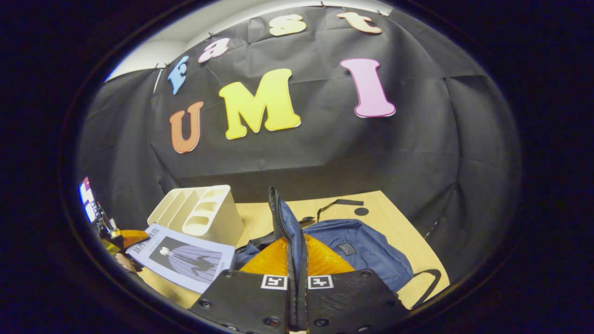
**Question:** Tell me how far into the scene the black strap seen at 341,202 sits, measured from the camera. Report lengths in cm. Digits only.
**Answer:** 61.1

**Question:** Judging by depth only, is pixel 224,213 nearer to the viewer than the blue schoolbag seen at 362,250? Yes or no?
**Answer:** no

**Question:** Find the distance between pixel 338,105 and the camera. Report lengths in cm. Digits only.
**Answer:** 48.2

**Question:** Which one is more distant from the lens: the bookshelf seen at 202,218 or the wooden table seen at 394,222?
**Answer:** wooden table

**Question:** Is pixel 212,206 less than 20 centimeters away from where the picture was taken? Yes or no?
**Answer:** no

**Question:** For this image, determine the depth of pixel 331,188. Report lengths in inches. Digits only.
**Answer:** 25.3

